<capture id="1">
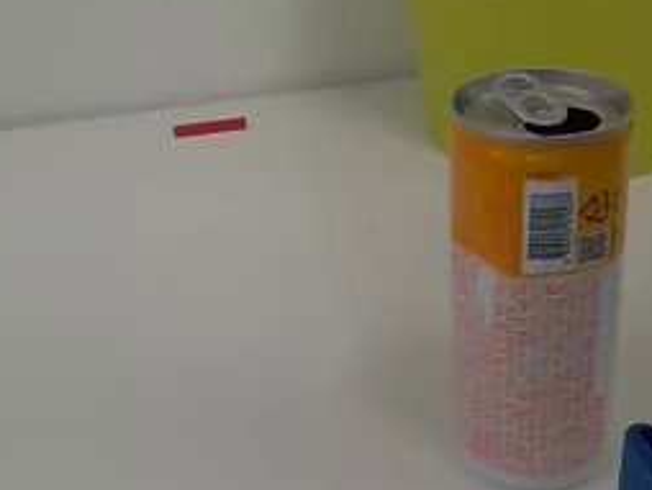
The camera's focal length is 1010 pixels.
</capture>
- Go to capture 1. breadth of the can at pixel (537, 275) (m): 0.049
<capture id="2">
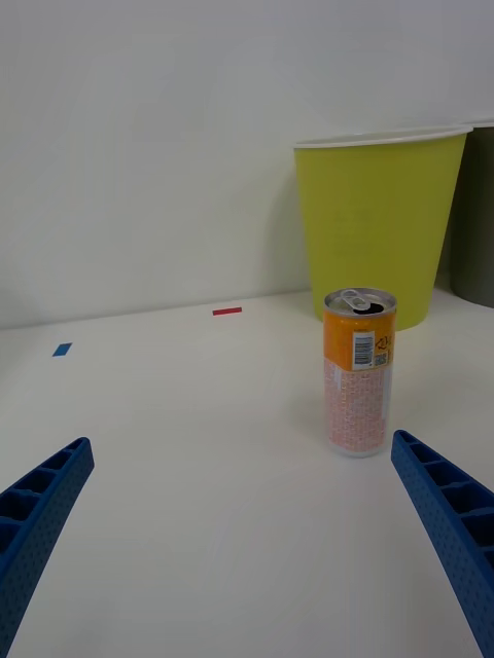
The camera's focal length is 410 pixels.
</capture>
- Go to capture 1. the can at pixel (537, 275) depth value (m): 0.295
